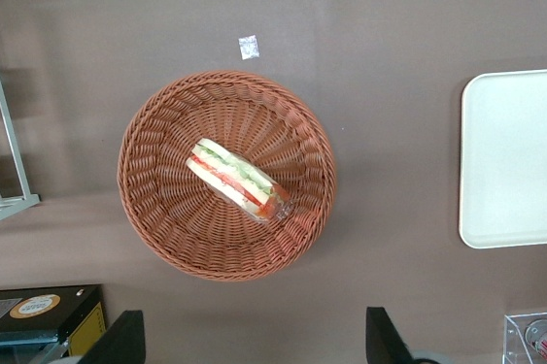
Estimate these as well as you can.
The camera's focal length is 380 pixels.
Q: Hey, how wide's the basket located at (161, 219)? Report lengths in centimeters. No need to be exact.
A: 29
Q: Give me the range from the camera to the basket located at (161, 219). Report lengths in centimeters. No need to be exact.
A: 55
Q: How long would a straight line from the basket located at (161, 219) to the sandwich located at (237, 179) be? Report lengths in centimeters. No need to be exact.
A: 16
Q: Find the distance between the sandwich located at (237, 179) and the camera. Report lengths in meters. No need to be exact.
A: 0.46
